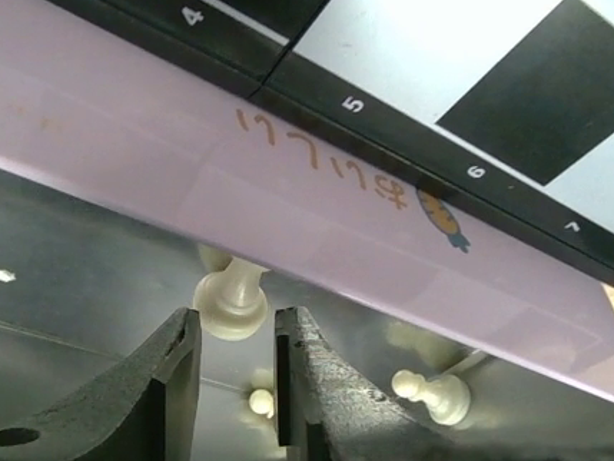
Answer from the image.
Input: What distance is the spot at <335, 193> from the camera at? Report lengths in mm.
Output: about 112 mm
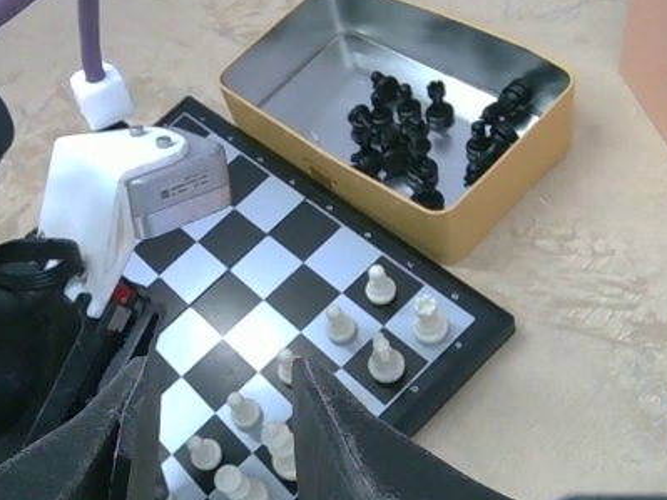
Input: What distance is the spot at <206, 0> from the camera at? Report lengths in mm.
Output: about 603 mm
